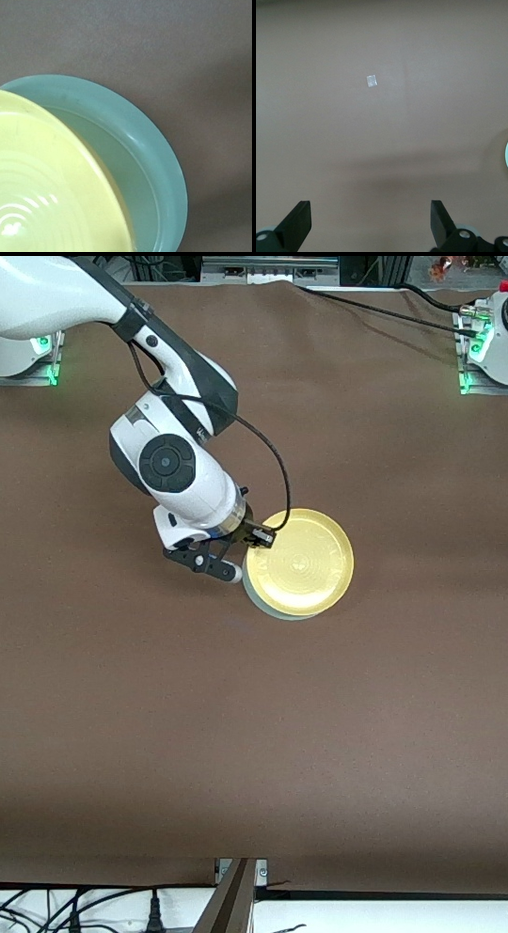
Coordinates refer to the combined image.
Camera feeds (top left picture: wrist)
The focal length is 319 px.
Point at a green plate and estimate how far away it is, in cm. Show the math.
Pixel: (152, 174)
Opposite edges: (51, 74), (183, 235)
Size in pixels = sqrt((183 - 51)**2 + (235 - 74)**2) = 208 px
Physical size ~ 14.2 cm
Distance from the camera = focal length * physical size / size in pixels = 319 * 14.2 / 208 = 21.8 cm
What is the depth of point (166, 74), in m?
0.194
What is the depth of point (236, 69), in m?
0.185
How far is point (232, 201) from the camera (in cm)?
21.4
